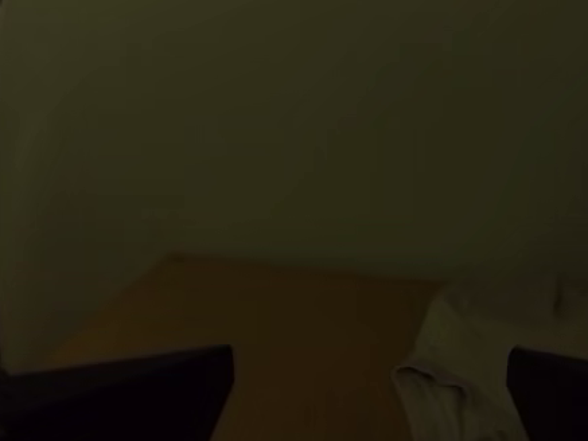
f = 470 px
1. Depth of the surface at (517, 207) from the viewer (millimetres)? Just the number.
550
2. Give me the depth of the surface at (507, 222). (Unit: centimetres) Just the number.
56
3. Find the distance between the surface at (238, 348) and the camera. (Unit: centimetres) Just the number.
40
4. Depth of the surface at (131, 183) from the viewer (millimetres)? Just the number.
623
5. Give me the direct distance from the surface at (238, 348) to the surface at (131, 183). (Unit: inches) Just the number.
13
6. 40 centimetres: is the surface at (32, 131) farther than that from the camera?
yes
